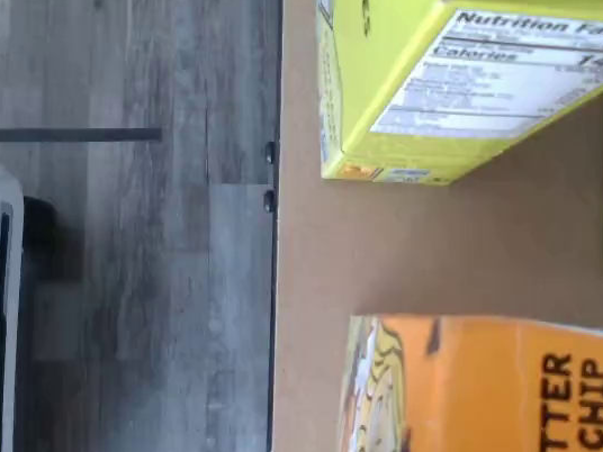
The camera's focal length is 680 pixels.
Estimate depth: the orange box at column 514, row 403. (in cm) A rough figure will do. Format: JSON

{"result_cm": 10}

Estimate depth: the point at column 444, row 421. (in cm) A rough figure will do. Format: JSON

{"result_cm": 10}

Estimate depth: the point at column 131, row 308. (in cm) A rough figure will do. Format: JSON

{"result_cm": 95}

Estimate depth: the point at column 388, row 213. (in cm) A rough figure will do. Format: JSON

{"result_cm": 25}

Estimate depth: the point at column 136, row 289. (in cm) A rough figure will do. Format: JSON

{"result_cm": 95}

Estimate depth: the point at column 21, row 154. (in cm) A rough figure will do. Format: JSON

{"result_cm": 98}

